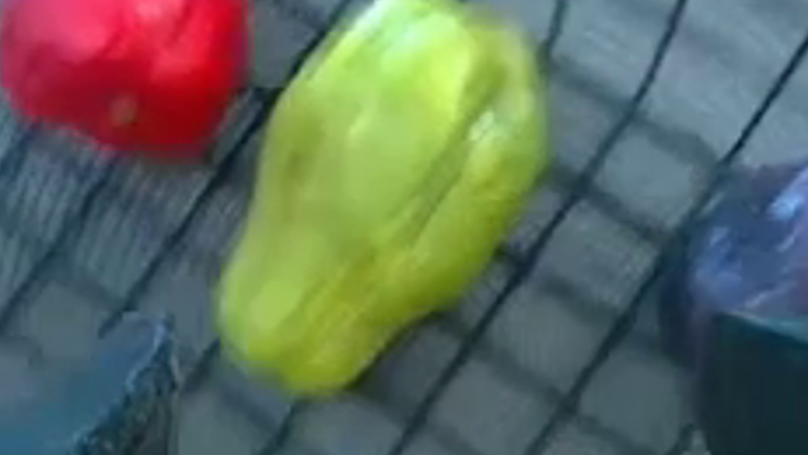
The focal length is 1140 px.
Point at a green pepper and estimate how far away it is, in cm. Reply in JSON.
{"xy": [390, 183], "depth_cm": 25.8}
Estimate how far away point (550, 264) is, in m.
0.31
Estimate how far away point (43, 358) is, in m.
0.33
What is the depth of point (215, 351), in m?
0.32
